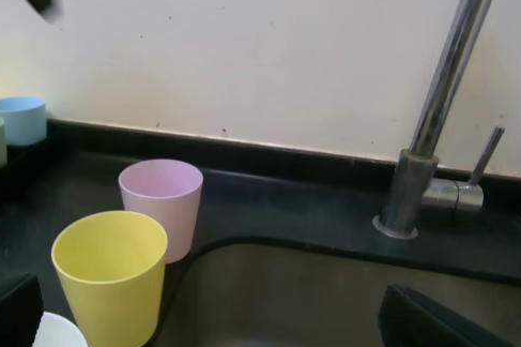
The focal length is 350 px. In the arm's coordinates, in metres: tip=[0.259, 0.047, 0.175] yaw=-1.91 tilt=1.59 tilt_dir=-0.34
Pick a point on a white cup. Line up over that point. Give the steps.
White cup: pixel (61, 340)
Going straight down, the gripper lands: below the image
Gap right in the image ~ -0.075 m
Gap up in the image ~ 0.040 m
Image right, in the arm's axes = (cos(yaw), sin(yaw)) = (cos(-1.91), sin(-1.91)) = (-0.333, -0.943)
Image up, in the arm's axes = (-sin(yaw), cos(yaw)) = (0.943, -0.333)
Move = gap right * image right + gap up * image up = -0.075 * (-0.333, -0.943) + 0.040 * (0.943, -0.333) = (0.063, 0.057) m
New position = tip + move = (0.259, 0.047) + (0.063, 0.057) = (0.322, 0.104) m
Distance to move = sqrt(0.063**2 + 0.057**2) = 0.085 m
Lined up already (within 0.02 m)? 0.085 >= 0.02, so no
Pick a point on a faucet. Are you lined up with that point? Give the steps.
Faucet: pixel (430, 120)
Going straight down, the gripper lands: below the image
Gap right in the image ~ 0.206 m
Gap up in the image ~ 0.252 m
Image right, in the arm's axes = (cos(yaw), sin(yaw)) = (cos(-1.91), sin(-1.91)) = (-0.333, -0.943)
Image up, in the arm's axes = (-sin(yaw), cos(yaw)) = (0.943, -0.333)
Move = gap right * image right + gap up * image up = 0.206 * (-0.333, -0.943) + 0.252 * (0.943, -0.333) = (0.169, -0.278) m
New position = tip + move = (0.259, 0.047) + (0.169, -0.278) = (0.428, -0.231) m
Distance to move = sqrt(0.169**2 + (-0.278)**2) = 0.325 m
Lined up (within 0.02 m)? 0.325 >= 0.02, so no
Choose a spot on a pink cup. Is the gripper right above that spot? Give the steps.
Pink cup: pixel (161, 206)
Going straight down, the gripper lands: below the image
Gap right in the image ~ -0.045 m
Gap up in the image ~ 0.177 m
Image right, in the arm's axes = (cos(yaw), sin(yaw)) = (cos(-1.91), sin(-1.91)) = (-0.333, -0.943)
Image up, in the arm's axes = (-sin(yaw), cos(yaw)) = (0.943, -0.333)
Move = gap right * image right + gap up * image up = -0.045 * (-0.333, -0.943) + 0.177 * (0.943, -0.333) = (0.182, -0.017) m
New position = tip + move = (0.259, 0.047) + (0.182, -0.017) = (0.441, 0.030) m
Distance to move = sqrt(0.182**2 + (-0.017)**2) = 0.183 m
Lined up (within 0.02 m)? 0.183 >= 0.02, so no
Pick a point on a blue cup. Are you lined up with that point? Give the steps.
Blue cup: pixel (16, 118)
Going straight down, the gripper lands: below the image
Gap right in the image ~ -0.260 m
Gap up in the image ~ 0.358 m
Image right, in the arm's axes = (cos(yaw), sin(yaw)) = (cos(-1.91), sin(-1.91)) = (-0.333, -0.943)
Image up, in the arm's axes = (-sin(yaw), cos(yaw)) = (0.943, -0.333)
Move = gap right * image right + gap up * image up = -0.260 * (-0.333, -0.943) + 0.358 * (0.943, -0.333) = (0.424, 0.126) m
New position = tip + move = (0.259, 0.047) + (0.424, 0.126) = (0.683, 0.173) m
Distance to move = sqrt(0.424**2 + 0.126**2) = 0.442 m
Lined up (within 0.02 m)? 0.442 >= 0.02, so no
